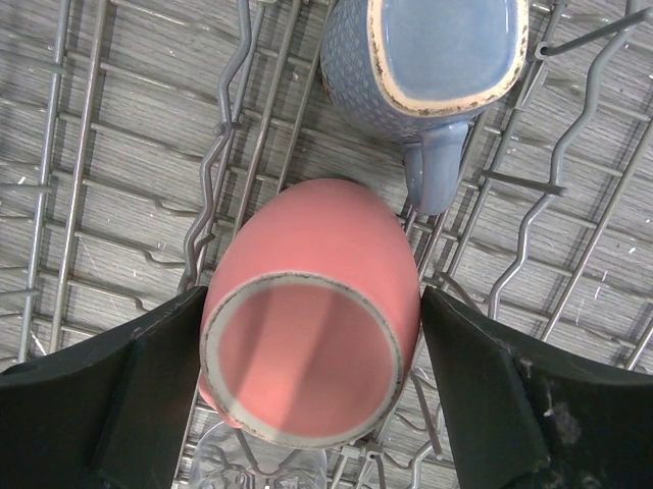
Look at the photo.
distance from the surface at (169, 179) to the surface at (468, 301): 173 mm.
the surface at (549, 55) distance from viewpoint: 192 mm.
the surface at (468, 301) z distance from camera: 220 mm.
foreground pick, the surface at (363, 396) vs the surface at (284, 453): The surface at (363, 396).
